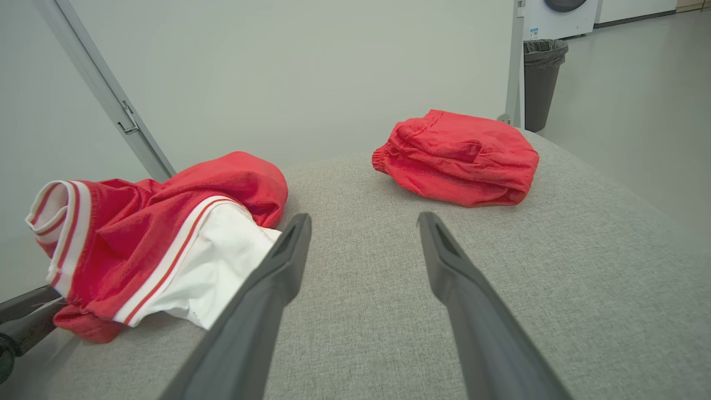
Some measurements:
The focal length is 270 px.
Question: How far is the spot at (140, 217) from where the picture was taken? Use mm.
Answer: The depth is 221 mm.

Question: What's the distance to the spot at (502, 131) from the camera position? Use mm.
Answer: 287 mm from the camera.

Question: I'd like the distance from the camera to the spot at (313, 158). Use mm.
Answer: Its depth is about 752 mm.

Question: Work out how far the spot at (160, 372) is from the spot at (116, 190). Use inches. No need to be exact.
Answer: Looks like 6 in.

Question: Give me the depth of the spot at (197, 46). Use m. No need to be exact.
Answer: Looks like 0.59 m.

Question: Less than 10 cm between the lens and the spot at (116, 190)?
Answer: Nope

